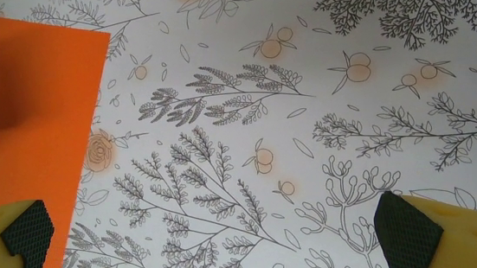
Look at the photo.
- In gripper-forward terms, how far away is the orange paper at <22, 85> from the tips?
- ~15.7cm
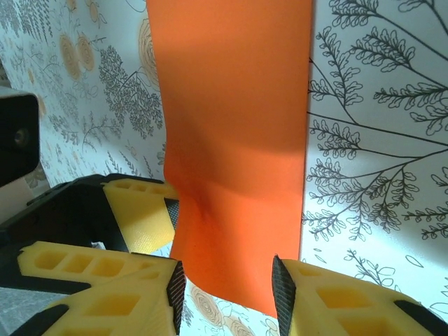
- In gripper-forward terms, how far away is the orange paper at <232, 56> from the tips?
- ~5.8cm
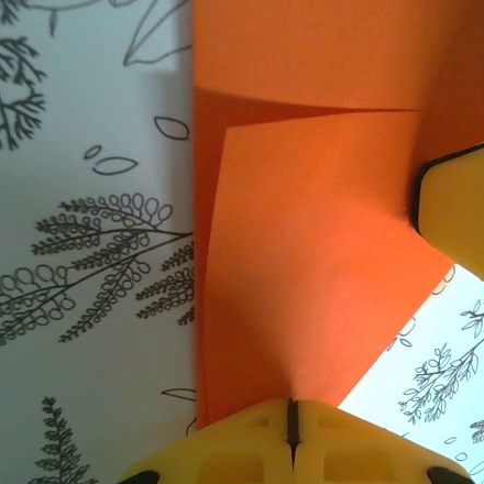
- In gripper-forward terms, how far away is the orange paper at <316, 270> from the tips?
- ~0.7cm
